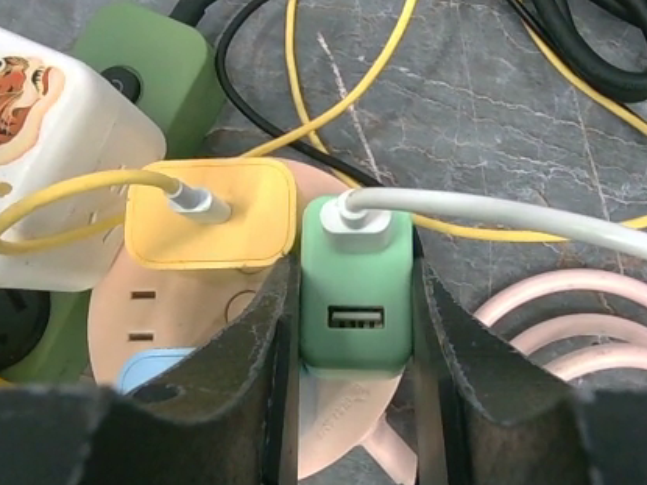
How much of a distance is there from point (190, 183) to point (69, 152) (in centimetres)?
2.8

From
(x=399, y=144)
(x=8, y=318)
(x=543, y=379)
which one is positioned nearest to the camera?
(x=543, y=379)

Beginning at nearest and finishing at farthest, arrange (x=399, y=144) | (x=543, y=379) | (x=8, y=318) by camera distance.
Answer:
(x=543, y=379), (x=8, y=318), (x=399, y=144)

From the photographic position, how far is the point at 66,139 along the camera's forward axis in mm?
139

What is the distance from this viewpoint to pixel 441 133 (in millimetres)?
217

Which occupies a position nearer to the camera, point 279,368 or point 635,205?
point 279,368

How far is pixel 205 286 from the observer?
0.624 ft

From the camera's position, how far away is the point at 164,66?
0.658ft

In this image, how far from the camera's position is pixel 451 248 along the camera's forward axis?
212 mm

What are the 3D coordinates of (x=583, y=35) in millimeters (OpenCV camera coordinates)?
(98, -78, 217)

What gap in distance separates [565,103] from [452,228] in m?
0.064

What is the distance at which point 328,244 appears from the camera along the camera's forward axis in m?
0.134

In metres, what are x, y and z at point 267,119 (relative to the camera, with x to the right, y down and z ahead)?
(-0.020, -0.046, 0.224)

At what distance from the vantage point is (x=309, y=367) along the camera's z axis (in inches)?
5.37

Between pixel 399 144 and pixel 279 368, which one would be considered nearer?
pixel 279 368

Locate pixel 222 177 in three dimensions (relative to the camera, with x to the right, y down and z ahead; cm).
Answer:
(-2.4, -1.6, 15.0)

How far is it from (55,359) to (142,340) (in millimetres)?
32

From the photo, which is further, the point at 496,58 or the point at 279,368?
the point at 496,58

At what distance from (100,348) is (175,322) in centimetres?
2.4

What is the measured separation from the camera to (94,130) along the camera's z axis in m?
0.146

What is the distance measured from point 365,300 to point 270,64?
0.127 metres

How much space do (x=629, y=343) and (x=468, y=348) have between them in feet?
0.429

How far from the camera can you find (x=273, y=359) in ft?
0.304
